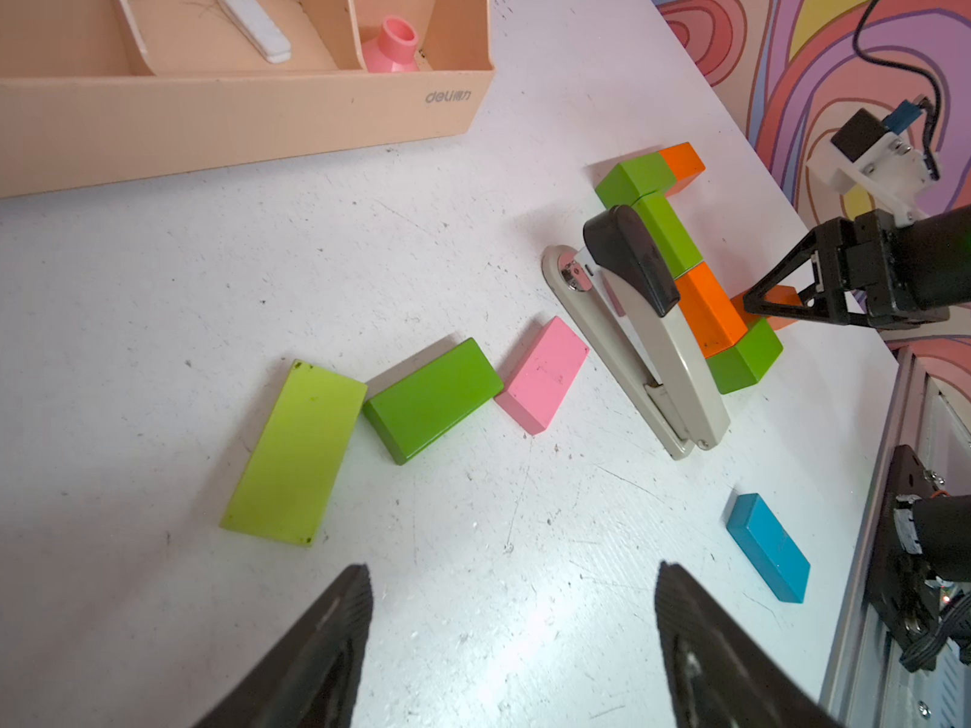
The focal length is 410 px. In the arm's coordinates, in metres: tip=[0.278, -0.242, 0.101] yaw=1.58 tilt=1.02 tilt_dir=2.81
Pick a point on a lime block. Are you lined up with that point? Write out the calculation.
Lime block: pixel (295, 454)
Going straight down, the gripper lands at: (407, 583)
Gap right in the image ≈ -0.050 m
Gap up in the image ≈ 0.039 m
Image right, in the arm's axes = (cos(yaw), sin(yaw)) = (cos(1.58), sin(1.58)) = (-0.009, 1.000)
Image up, in the arm's axes = (-sin(yaw), cos(yaw)) = (-1.000, -0.009)
Move = gap right × image right + gap up × image up = -0.050 × (-0.009, 1.000) + 0.039 × (-1.000, -0.009) = (-0.039, -0.050) m
New position = tip + move = (0.278, -0.242) + (-0.039, -0.050) = (0.239, -0.292) m
Distance to move = √((-0.039)² + (-0.050)²) = 0.063 m
Lined up (within 0.02 m)? 0.063 ≥ 0.02, so no
